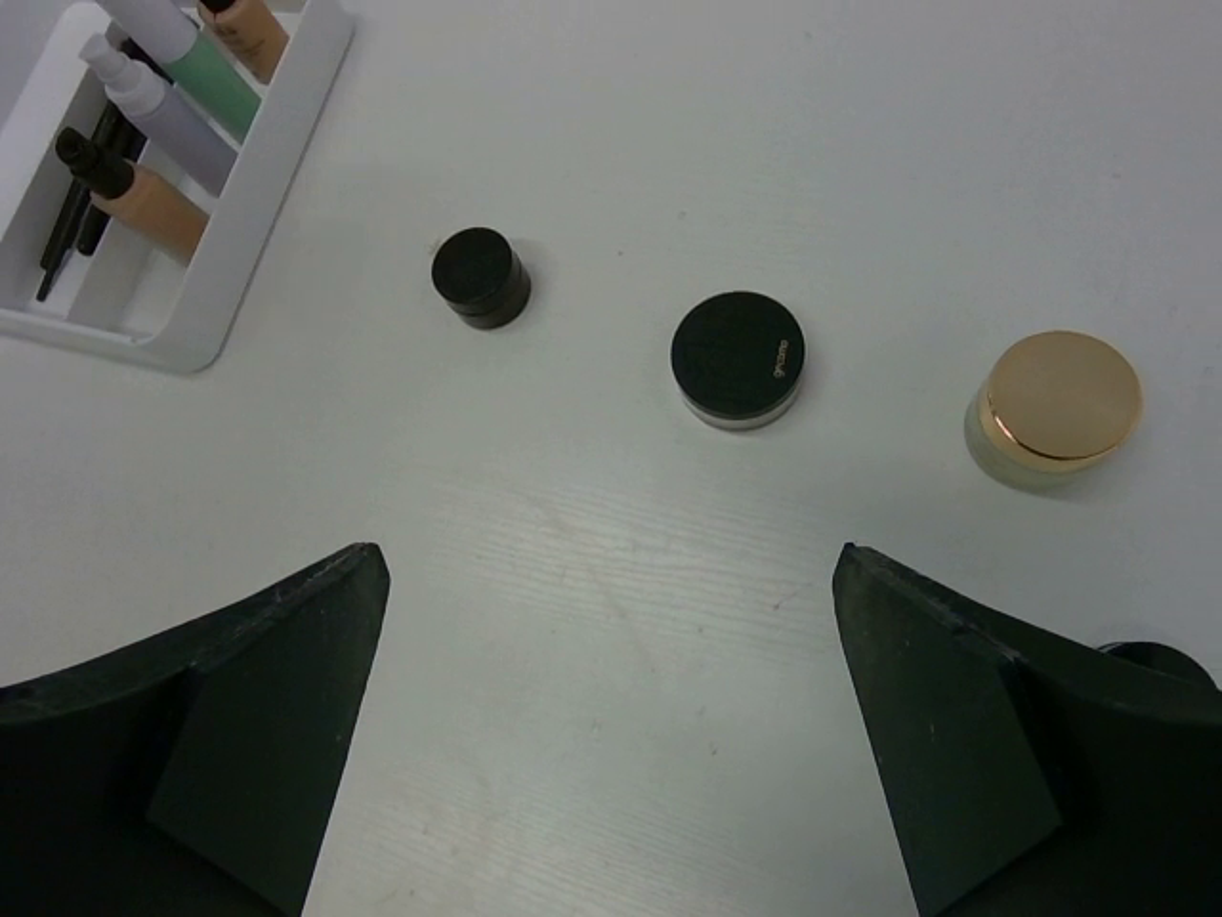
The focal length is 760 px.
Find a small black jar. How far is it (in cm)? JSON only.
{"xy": [482, 277], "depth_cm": 38.4}
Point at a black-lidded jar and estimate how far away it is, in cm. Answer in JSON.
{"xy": [737, 356], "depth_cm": 34.6}
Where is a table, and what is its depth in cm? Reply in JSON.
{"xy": [631, 113], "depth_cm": 42.9}
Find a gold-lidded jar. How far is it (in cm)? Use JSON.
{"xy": [1056, 402], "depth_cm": 29.0}
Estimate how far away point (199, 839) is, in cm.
8.4
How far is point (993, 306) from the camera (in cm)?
35.2
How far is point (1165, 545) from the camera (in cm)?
30.8
